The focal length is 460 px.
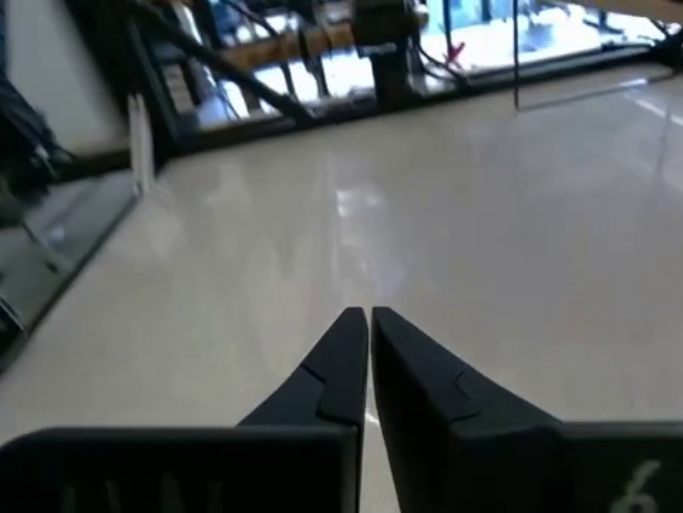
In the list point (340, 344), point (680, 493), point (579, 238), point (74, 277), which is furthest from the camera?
point (74, 277)

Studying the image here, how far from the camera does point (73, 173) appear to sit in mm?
743

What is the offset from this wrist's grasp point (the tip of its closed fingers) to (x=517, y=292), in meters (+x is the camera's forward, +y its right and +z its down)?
(0.203, 0.107, 0.005)

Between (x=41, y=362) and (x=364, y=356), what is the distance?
1.228 feet

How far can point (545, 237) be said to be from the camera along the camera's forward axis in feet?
1.17

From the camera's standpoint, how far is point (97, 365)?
1.121ft

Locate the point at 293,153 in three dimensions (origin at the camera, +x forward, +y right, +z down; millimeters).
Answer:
(634, -65, -140)

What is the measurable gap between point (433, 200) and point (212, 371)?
25.7 centimetres

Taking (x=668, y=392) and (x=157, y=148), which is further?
(x=157, y=148)

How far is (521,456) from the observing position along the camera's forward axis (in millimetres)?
42

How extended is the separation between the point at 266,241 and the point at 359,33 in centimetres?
35.5

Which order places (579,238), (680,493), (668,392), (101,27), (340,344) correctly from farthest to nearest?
(101,27) → (579,238) → (668,392) → (340,344) → (680,493)

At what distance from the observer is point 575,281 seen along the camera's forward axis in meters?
0.31

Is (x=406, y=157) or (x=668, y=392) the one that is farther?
(x=406, y=157)

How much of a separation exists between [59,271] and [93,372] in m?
0.20

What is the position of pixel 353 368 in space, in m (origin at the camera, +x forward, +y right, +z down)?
(0.075, 0.002, 0.018)

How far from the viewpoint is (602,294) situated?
29.6 cm

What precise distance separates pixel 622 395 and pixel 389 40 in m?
0.54

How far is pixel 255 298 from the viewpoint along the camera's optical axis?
37.0 cm

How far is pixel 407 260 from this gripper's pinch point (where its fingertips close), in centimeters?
26.4

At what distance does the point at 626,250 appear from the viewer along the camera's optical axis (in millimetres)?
327

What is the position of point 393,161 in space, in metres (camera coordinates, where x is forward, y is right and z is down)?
(0.545, 0.060, -0.110)

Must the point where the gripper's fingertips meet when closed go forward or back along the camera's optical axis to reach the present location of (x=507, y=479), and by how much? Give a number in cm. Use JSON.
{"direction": "back", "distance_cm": 6.4}

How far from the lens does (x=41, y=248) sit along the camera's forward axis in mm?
539

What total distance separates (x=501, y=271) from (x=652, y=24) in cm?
59.5

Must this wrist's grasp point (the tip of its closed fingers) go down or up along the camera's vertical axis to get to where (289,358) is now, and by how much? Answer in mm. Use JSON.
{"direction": "down", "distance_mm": 47}

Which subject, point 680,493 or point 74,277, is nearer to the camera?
point 680,493
